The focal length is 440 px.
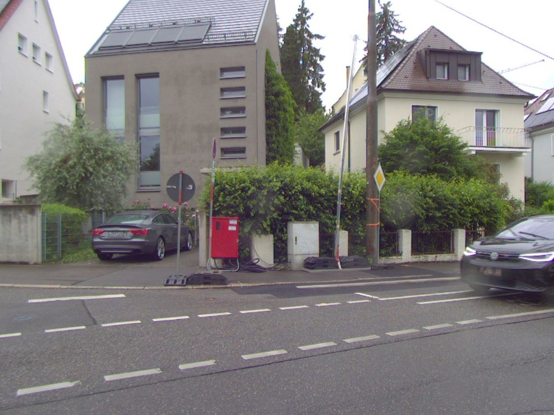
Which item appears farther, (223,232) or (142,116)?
(142,116)

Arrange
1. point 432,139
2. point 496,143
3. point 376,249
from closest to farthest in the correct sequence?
point 376,249 → point 432,139 → point 496,143

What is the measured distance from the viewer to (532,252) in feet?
27.0

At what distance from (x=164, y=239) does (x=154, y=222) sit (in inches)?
26.6

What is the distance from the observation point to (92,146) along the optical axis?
14.9 meters

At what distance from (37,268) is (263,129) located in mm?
12842

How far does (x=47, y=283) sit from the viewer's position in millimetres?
8203

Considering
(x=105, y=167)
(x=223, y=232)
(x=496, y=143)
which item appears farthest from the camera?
(x=496, y=143)

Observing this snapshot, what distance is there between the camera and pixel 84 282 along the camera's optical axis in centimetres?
830

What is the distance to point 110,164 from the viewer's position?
14.9 m

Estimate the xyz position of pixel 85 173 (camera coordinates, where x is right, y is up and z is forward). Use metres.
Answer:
(-6.76, 1.14, 15.24)

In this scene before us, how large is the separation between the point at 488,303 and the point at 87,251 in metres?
11.0

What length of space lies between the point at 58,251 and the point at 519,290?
11.9 meters

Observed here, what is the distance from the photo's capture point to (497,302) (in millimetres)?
8220

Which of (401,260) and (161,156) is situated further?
(161,156)

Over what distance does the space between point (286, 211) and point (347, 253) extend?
1951 mm

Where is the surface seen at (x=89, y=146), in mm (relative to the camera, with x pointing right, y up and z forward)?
(-6329, 1981, 14662)

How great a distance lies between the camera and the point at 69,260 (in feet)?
39.3

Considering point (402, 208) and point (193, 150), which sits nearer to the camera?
point (402, 208)

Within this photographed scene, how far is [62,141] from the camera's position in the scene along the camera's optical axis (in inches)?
601

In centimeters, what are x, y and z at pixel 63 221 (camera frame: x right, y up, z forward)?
(-630, -40, 1271)

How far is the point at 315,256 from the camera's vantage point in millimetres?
11159

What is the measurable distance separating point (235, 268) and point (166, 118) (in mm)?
10458
